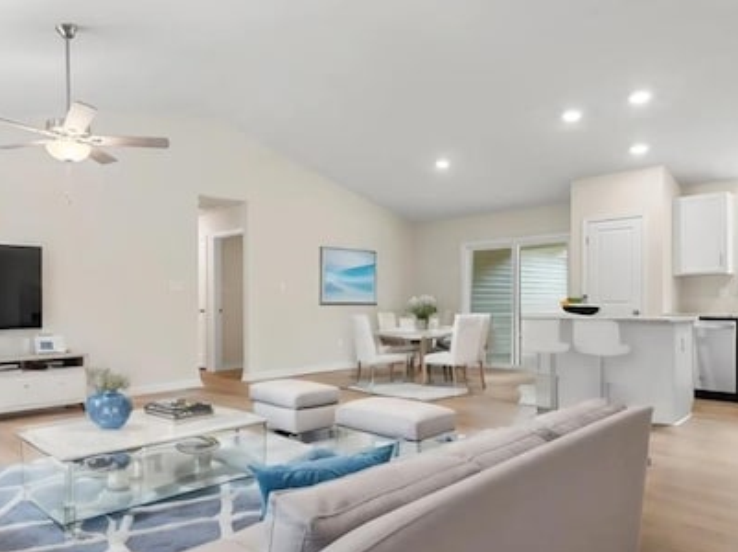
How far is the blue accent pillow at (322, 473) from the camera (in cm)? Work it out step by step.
Opposite edges: (257, 487), (395, 452)
Real size ≈ 38.2 cm
Size in the image = sqrt((395 - 257)^2 + (487 - 452)^2) = 142 px
Focal length ≈ 570 px
Depth = focal length * real size / size in the image = 570 * 38.2 / 142 = 153.3 cm
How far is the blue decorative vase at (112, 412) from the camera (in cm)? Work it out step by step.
Opposite edges: (84, 409), (133, 409)
Real size ≈ 26.2 cm
Size in the image = 133 - 84 = 49 px
Depth = focal length * real size / size in the image = 570 * 26.2 / 49 = 304.8 cm
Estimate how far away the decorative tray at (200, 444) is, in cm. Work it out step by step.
Opposite edges: (176, 448), (219, 442)
Real size ≈ 27.4 cm
Size in the image = sqrt((219 - 176)^2 + (448 - 442)^2) = 43 px
Depth = focal length * real size / size in the image = 570 * 27.4 / 43 = 363.2 cm
